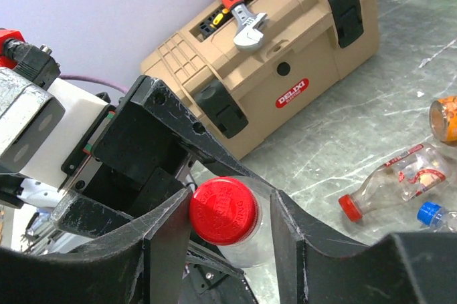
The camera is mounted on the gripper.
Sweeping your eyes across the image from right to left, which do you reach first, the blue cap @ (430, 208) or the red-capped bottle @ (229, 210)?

the blue cap

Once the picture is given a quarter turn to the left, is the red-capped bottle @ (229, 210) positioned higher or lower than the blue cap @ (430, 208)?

lower

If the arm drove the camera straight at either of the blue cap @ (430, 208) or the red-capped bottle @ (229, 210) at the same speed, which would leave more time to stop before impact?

the blue cap

